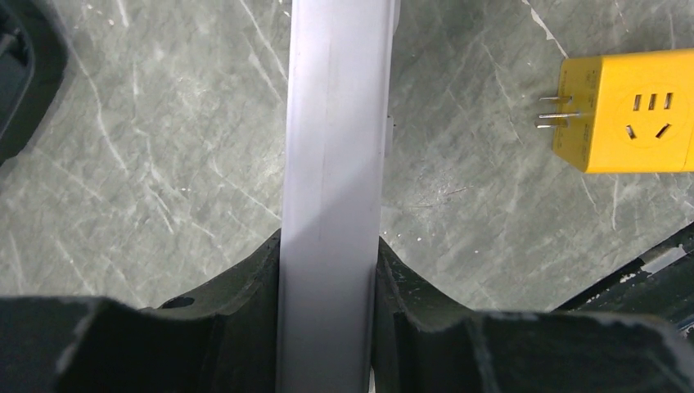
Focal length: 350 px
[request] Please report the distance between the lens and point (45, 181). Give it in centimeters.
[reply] I'd estimate 27.4 cm.
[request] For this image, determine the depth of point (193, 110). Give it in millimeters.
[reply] Approximately 249 mm.
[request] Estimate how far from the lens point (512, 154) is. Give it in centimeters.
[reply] Close to 24.2 cm.
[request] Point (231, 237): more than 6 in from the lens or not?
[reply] Yes
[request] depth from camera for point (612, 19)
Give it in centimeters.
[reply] Maybe 21.3 cm.
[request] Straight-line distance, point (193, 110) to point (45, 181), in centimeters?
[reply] I'd say 14.0 cm.
